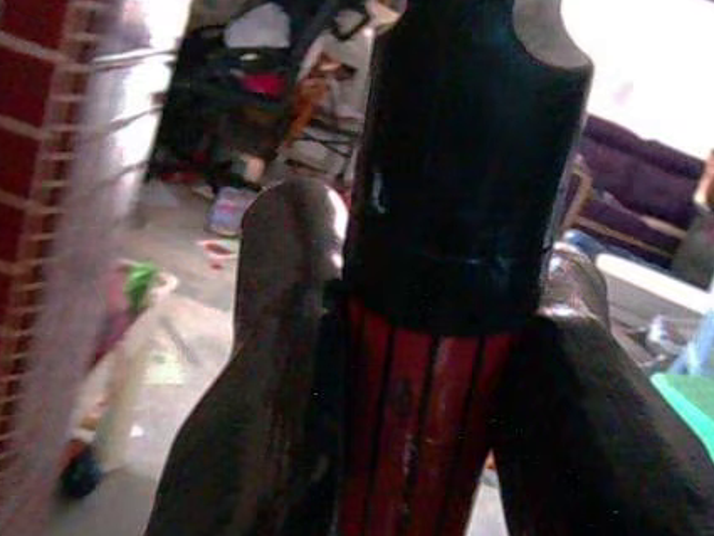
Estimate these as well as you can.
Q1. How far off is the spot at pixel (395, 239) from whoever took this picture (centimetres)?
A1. 7.3 centimetres

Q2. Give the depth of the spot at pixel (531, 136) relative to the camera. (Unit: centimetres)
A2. 6.5 centimetres

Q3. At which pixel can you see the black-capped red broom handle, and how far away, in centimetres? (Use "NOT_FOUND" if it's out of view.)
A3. (415, 441), 8.1 centimetres

